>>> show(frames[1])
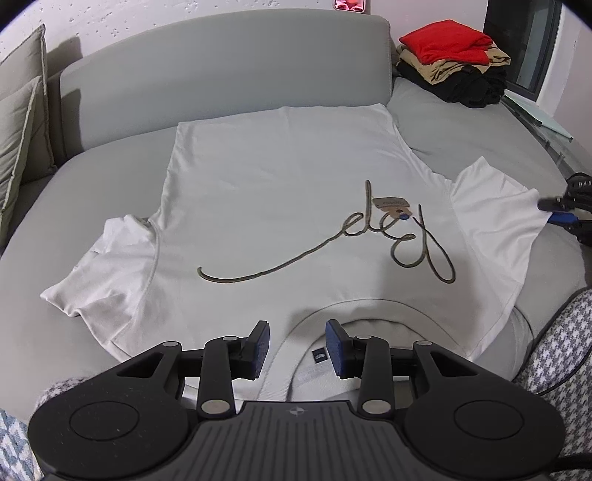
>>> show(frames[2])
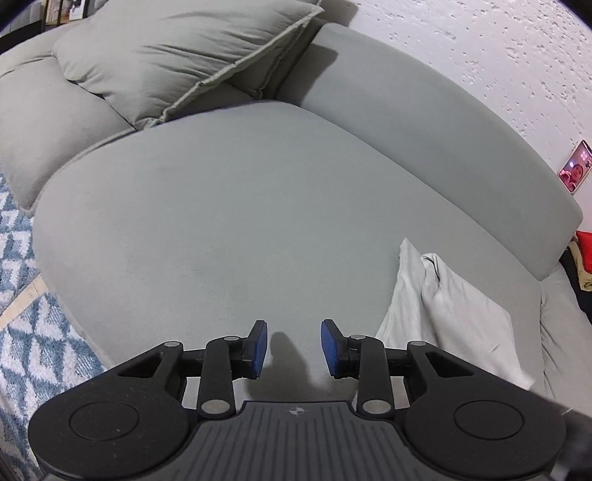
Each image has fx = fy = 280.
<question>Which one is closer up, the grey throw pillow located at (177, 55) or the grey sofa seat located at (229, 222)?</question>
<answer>grey sofa seat</answer>
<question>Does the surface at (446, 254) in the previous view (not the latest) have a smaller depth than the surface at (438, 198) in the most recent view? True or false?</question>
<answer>true</answer>
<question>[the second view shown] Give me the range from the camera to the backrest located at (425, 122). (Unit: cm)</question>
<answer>52.8</answer>
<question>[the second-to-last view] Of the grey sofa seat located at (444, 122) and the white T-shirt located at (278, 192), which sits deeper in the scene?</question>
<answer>grey sofa seat</answer>
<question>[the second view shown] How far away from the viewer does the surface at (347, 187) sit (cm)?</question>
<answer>39.9</answer>
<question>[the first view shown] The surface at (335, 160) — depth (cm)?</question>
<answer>40.3</answer>
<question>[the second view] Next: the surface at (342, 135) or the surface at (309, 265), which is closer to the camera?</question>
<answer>surface at (309, 265)</answer>
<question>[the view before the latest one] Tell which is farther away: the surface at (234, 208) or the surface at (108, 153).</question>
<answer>surface at (108, 153)</answer>
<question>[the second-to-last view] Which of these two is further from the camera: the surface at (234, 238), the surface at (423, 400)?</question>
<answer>surface at (234, 238)</answer>
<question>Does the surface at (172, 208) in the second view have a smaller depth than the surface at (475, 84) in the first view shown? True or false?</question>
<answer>true</answer>
